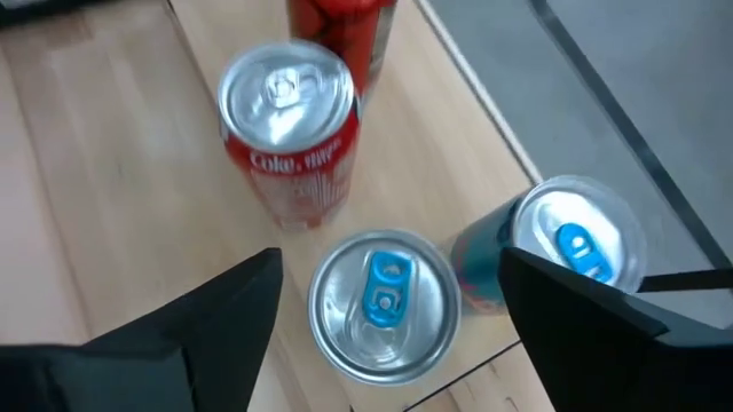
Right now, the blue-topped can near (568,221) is 76 millimetres from the gripper tips.
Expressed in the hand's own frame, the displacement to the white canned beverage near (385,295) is 3 millimetres left, 18 millimetres down and 11 millimetres forward.
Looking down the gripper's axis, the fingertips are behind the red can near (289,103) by 61 millimetres.
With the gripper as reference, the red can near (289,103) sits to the left.
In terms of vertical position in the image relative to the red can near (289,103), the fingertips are further down.
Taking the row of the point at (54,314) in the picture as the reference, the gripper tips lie above it.
